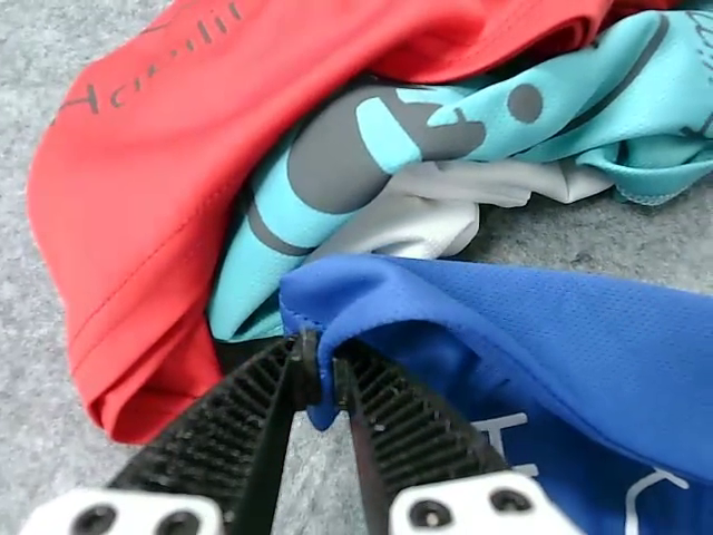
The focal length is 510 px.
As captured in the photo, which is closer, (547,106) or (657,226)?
(547,106)

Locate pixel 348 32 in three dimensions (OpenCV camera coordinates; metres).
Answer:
(0.001, -0.057, 0.127)

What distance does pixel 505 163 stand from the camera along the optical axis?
5.60 inches

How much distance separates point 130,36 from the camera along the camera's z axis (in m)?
0.212

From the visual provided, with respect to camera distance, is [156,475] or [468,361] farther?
[468,361]

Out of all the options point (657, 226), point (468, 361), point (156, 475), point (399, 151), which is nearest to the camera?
point (156, 475)

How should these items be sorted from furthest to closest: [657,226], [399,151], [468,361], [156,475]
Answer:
[657,226] > [468,361] > [399,151] > [156,475]

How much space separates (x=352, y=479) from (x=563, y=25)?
133 millimetres

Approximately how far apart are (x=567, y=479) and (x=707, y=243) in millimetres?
93

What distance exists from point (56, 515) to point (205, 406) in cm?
3.2

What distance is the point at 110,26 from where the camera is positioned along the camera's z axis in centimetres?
21.5

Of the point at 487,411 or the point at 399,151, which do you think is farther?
the point at 487,411

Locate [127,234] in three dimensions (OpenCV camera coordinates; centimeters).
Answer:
(-5.4, -0.6, 12.7)

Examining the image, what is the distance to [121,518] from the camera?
0.228ft

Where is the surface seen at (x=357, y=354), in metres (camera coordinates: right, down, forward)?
(0.003, 0.022, 0.120)

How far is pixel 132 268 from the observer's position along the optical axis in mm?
126

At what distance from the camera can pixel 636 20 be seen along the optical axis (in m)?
0.134

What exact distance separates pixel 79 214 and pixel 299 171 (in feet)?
0.202

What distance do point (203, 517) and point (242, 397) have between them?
0.032 metres

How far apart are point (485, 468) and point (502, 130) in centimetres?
7.6

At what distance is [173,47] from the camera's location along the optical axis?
0.157 metres

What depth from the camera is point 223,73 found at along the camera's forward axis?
13.8 centimetres

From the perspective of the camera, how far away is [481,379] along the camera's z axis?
14.0cm
